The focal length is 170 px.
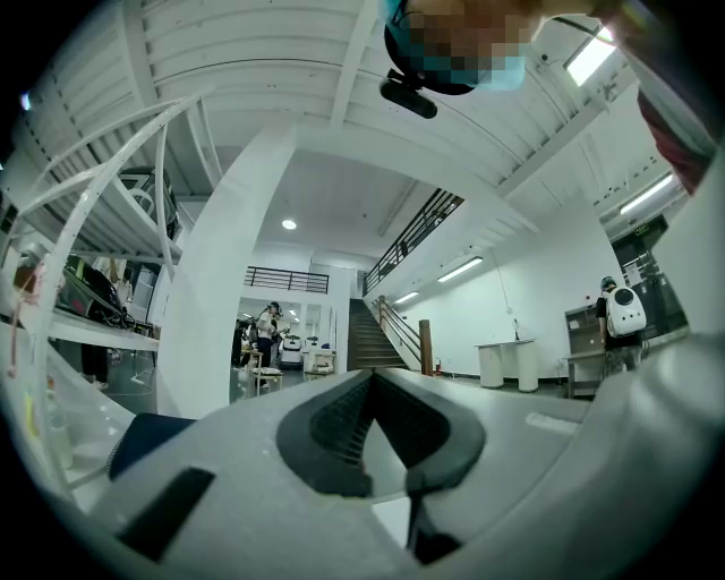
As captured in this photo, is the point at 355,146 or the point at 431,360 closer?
the point at 355,146

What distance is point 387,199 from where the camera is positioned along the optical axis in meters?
5.08

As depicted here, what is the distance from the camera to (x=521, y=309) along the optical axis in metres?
2.25

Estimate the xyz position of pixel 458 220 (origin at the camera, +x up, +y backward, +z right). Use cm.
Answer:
(104.1, -236.8, 141.8)

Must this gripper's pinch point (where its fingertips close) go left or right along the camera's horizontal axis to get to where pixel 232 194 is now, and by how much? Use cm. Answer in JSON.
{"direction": "left", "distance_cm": 64.5}

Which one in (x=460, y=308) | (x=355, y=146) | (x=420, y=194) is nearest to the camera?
(x=355, y=146)

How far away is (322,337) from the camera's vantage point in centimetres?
411.5

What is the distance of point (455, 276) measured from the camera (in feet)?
12.31

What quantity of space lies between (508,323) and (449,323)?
1413 millimetres

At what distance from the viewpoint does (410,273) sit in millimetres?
3834

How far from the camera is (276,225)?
580.4 cm

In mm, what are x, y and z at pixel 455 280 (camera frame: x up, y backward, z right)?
(166, -3739, 2091)

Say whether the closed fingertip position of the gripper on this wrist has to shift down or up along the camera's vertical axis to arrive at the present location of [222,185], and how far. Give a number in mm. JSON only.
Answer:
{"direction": "up", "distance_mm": 560}

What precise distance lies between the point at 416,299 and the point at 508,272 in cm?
273.1

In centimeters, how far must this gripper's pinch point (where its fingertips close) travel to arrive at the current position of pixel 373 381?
1.1

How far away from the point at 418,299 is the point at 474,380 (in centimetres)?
265.5

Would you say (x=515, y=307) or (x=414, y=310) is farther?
(x=414, y=310)

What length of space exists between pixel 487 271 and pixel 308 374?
367.1cm

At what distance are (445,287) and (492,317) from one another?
143.2 centimetres

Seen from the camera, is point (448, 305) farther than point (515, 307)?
Yes

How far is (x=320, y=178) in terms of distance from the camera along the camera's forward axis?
4261mm

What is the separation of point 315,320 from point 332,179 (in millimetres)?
4352

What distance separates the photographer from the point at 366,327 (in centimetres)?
416.8

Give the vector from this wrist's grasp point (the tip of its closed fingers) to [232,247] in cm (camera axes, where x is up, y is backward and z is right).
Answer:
(22.8, -51.8, -59.2)

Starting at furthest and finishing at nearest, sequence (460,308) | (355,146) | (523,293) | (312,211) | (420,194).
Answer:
(312,211) → (420,194) → (460,308) → (523,293) → (355,146)

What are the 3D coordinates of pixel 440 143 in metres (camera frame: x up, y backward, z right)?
(1.392, -1.284, 0.708)

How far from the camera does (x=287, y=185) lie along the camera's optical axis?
4308mm
